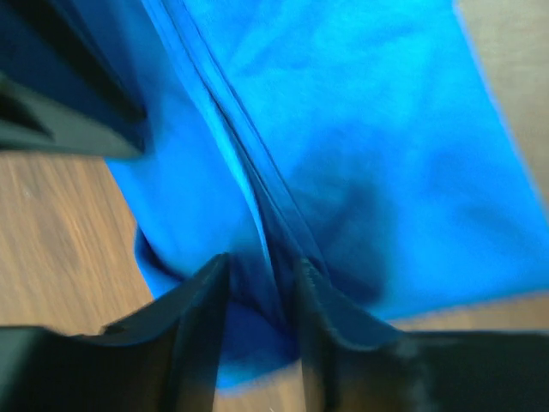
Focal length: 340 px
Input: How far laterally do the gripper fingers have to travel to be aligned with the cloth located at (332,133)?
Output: right by 2.9 cm
